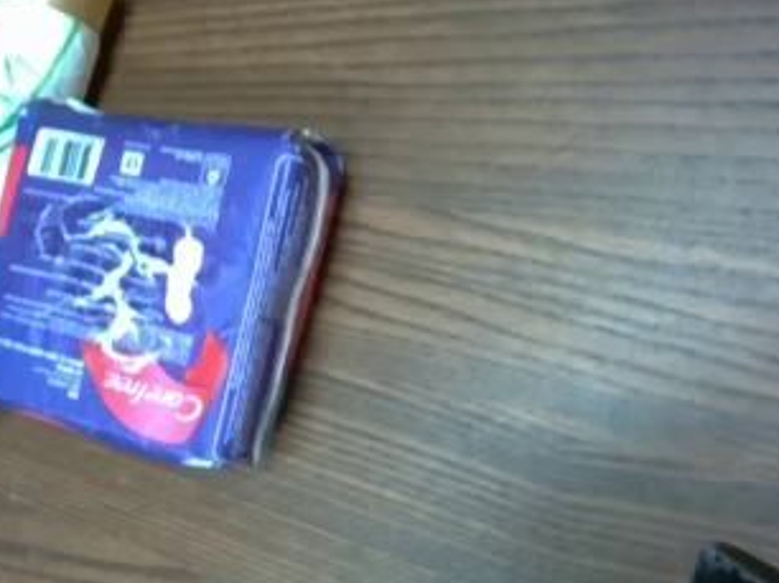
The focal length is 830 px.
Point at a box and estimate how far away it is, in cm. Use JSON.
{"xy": [166, 215], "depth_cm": 29.5}
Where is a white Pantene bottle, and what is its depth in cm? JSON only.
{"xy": [52, 3], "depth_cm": 35.3}
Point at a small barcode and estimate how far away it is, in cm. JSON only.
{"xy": [64, 159], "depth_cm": 31.6}
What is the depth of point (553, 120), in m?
0.31
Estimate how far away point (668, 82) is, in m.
0.29
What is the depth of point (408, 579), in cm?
30.5
